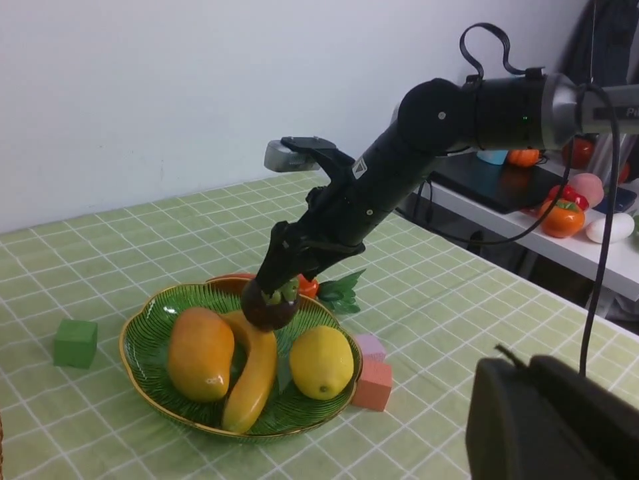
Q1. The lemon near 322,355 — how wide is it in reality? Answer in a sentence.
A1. The real-world width of the lemon near 322,355 is close to 2.5 inches.

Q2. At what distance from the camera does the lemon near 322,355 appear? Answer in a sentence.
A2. Relative to the camera, the lemon near 322,355 sits at a depth of 23.2 inches.

